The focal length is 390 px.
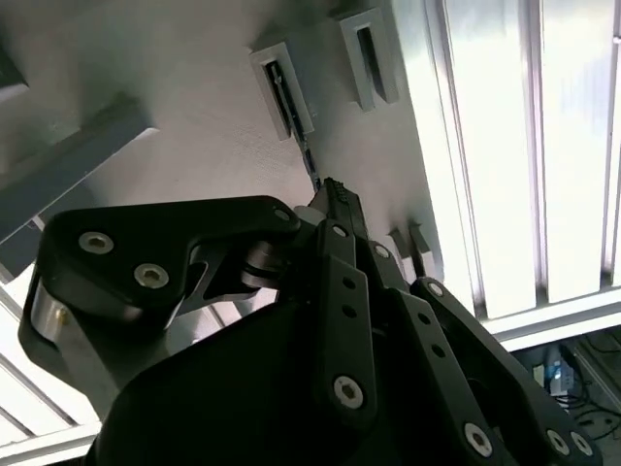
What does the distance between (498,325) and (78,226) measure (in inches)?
10.18

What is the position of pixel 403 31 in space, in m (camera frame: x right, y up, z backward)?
(0.040, 0.085, -0.164)

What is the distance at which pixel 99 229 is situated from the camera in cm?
8.1

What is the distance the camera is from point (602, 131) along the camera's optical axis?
0.190 m

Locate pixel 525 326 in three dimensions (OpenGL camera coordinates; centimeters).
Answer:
(14.7, -6.6, -26.0)

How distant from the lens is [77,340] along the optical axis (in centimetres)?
7.4

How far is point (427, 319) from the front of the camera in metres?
0.098

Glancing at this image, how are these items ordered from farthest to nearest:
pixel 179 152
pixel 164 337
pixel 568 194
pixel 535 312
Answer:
1. pixel 535 312
2. pixel 568 194
3. pixel 179 152
4. pixel 164 337

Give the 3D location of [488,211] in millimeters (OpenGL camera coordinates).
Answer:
(99, 10, -211)

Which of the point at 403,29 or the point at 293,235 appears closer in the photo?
the point at 293,235

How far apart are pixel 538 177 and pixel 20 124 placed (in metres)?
0.256

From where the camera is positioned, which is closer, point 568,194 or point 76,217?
point 76,217

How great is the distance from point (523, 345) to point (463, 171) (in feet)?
0.486

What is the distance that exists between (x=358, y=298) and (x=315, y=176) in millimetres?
92

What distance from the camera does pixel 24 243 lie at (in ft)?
0.598

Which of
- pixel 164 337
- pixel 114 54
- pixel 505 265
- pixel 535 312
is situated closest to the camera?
pixel 164 337

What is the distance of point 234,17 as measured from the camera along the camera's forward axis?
15.6cm

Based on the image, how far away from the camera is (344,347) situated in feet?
0.244

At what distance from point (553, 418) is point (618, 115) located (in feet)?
0.562

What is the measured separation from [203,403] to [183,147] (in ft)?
0.475

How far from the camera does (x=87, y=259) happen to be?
7.3 cm

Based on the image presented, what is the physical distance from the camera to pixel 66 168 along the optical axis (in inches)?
4.64

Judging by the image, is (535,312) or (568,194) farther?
(535,312)
